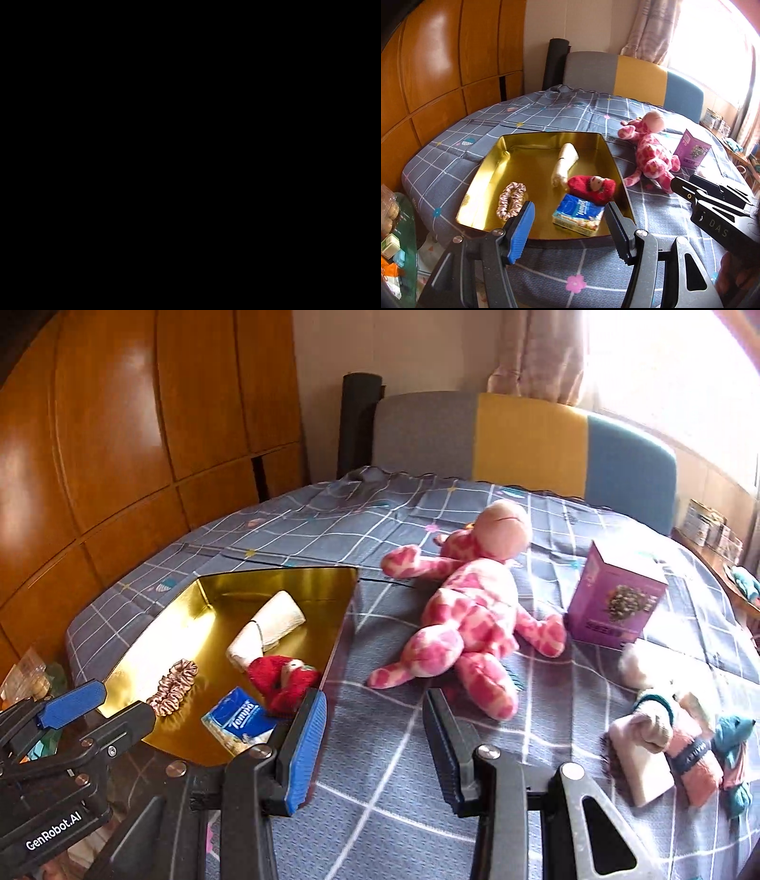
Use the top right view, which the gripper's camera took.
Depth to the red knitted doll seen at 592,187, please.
Its depth is about 26.5 centimetres.
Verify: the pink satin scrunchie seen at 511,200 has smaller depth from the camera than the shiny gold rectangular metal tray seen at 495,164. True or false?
True
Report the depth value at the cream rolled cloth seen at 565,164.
The cream rolled cloth seen at 565,164 sits about 29.1 centimetres away.
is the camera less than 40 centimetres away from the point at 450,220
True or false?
True
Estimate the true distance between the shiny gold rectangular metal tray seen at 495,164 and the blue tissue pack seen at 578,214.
About 24.4 centimetres apart.
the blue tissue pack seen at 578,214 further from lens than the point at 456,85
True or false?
False
